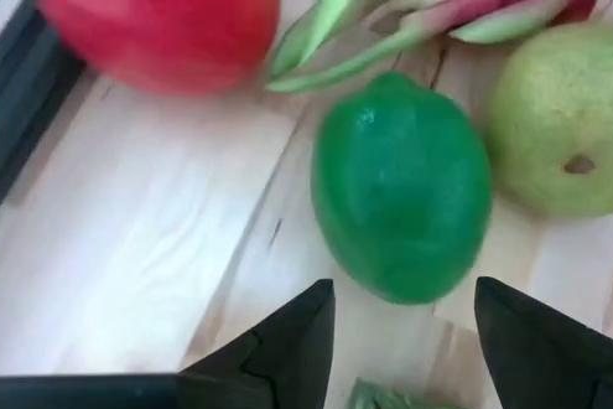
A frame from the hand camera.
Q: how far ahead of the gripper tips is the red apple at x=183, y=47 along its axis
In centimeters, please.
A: 4.9 centimeters
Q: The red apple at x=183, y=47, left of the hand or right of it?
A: Left
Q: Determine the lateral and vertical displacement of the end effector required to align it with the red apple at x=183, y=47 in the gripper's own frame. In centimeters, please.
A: 7.2 centimeters left and 6.6 centimeters up
